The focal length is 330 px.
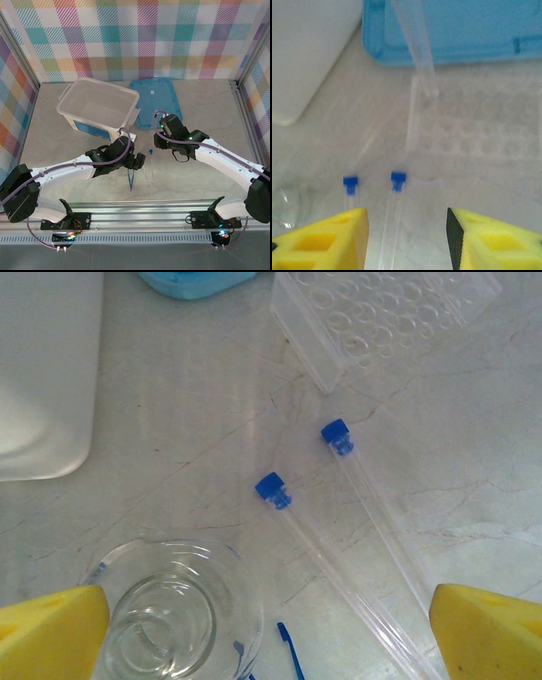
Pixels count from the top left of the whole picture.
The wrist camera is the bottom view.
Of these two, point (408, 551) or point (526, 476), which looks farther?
point (526, 476)

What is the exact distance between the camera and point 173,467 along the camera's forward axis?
200mm

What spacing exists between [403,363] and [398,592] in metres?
0.156

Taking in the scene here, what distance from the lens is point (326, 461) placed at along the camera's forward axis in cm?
21.1

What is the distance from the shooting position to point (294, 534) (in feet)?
0.648

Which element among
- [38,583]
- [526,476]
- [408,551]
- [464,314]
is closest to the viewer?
[38,583]

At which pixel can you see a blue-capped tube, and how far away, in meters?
(339, 571), 0.195 meters

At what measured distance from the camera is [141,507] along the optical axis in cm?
19.2

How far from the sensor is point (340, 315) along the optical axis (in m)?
0.238

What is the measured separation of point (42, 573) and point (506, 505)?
0.932ft

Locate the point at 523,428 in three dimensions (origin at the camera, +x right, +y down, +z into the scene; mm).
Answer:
(183, -34, 234)

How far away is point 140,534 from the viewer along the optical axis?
18.8 centimetres

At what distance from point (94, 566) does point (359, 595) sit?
150 mm

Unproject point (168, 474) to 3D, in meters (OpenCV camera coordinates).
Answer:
(-0.058, -0.002, 0.198)

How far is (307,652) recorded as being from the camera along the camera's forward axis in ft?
0.596

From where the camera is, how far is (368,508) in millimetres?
207

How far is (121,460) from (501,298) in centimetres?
31.0

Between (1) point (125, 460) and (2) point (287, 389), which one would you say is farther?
(2) point (287, 389)
